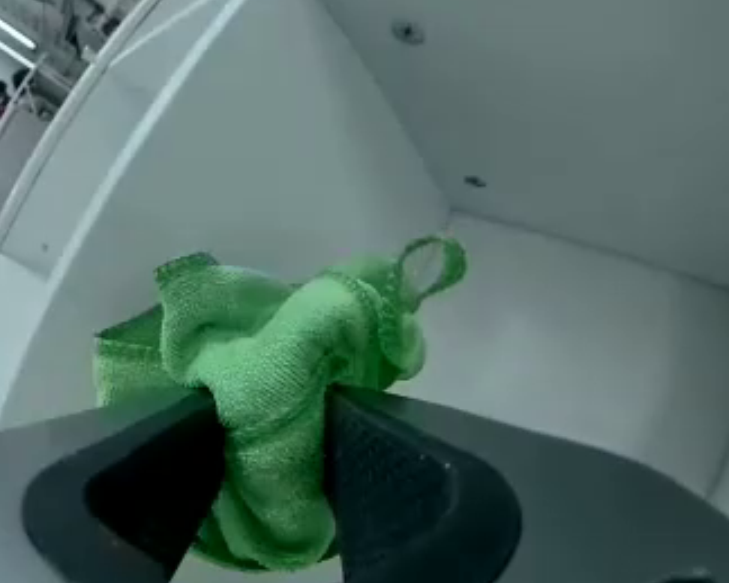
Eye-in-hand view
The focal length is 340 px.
Q: What's the camera's distance to the spot at (536, 365)?
[A] 243 mm [B] 118 mm
A: [A] 243 mm
Q: How far does the crumpled green cloth at (282, 356) lie from the point of view of this shot?
[A] 90 mm [B] 186 mm [C] 385 mm [D] 796 mm
A: [A] 90 mm
Q: At what distance from the camera does the spot at (151, 190) appear?
[A] 34 mm [B] 100 mm [C] 170 mm [D] 59 mm
A: [B] 100 mm
Q: More than 100 mm between the camera and the spot at (421, 323)?
[A] No [B] Yes
A: [B] Yes
